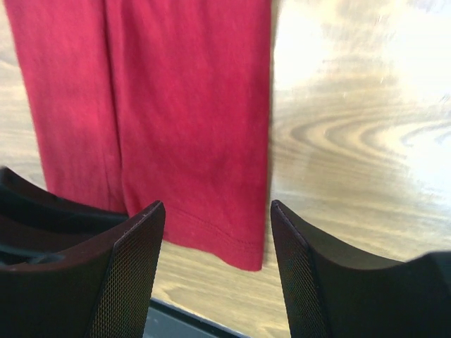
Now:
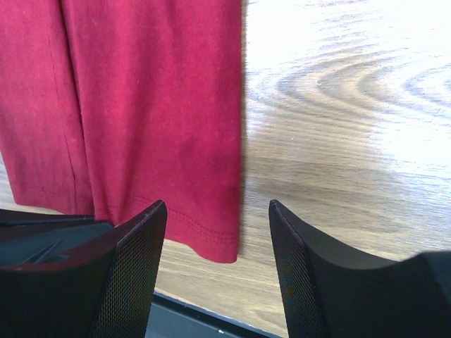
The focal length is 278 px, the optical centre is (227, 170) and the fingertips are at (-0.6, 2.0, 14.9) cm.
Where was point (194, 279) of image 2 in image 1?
[210, 296]
